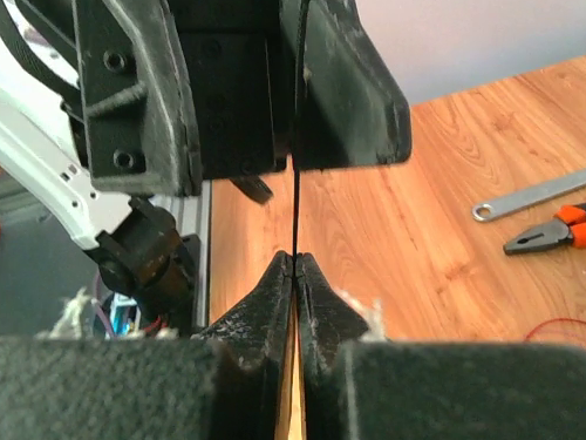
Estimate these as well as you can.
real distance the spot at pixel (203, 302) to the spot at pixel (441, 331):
27.4 centimeters
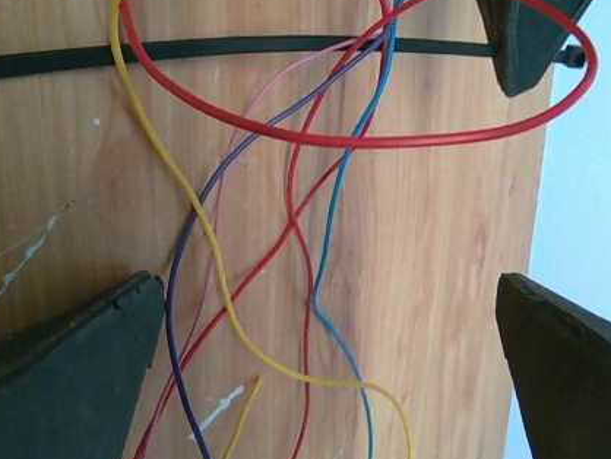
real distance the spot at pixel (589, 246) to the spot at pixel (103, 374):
49.5 centimeters
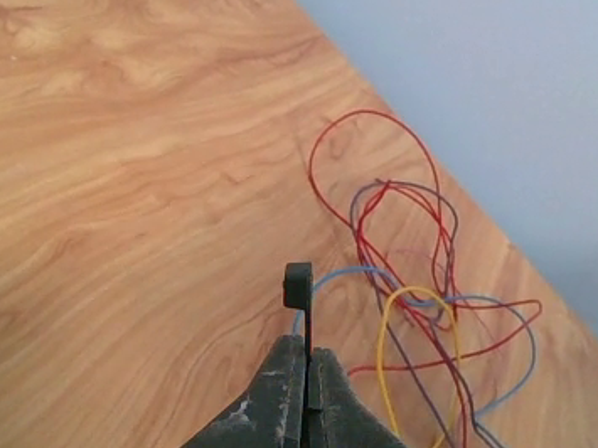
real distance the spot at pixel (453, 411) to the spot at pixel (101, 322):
20.1 centimeters
